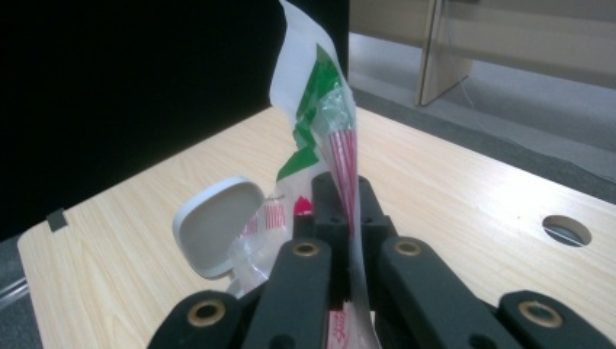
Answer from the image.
Seen from the camera, the spot at (173,105) lies at a depth of 896 mm.
The z-distance from the camera to the spot at (324,195) is 95 mm.
Seen from the camera, the spot at (510,290) lies at a depth of 335 mm.
The real-world distance between the spot at (55,101) and the spot at (324,195) is approximately 844 mm.
The depth of the spot at (365,83) is 2021 mm.
In terms of distance to the camera, between the spot at (55,101) and the spot at (459,114) the larger belongs to the spot at (459,114).
Measured from the camera, the spot at (424,213) is 421 mm away.
The distance of the spot at (510,290) from the spot at (424,213) is about 128 mm.
